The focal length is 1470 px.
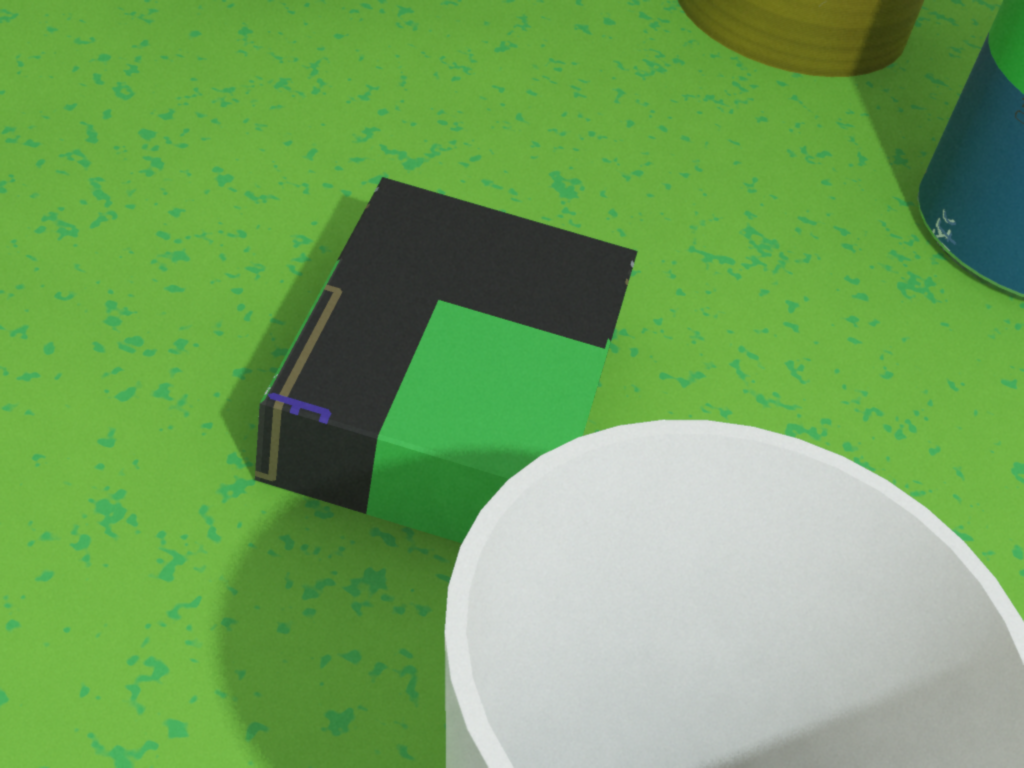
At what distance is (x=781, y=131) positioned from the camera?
0.484 metres

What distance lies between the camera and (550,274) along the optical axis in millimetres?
371

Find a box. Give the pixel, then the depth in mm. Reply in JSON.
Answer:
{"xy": [440, 360], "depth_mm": 343}

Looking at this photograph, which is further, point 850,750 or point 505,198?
point 505,198

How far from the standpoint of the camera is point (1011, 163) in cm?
41.6

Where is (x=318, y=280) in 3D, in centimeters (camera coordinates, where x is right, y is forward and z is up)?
(-5.2, 39.6, 2.8)

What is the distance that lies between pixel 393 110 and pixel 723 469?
24.3 cm

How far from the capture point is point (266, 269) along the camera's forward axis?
396 millimetres

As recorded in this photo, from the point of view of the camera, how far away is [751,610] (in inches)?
10.34

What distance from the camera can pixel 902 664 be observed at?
0.245 metres

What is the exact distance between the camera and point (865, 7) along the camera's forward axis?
495 millimetres

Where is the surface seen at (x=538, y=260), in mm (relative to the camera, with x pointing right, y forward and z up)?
(7, 374, 31)

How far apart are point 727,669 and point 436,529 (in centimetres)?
9.0

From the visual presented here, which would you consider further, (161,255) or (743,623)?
(161,255)

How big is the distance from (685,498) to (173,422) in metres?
0.151

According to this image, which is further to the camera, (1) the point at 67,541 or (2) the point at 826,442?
(2) the point at 826,442

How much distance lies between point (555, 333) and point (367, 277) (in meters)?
0.048

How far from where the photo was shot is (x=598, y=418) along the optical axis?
37.7 centimetres
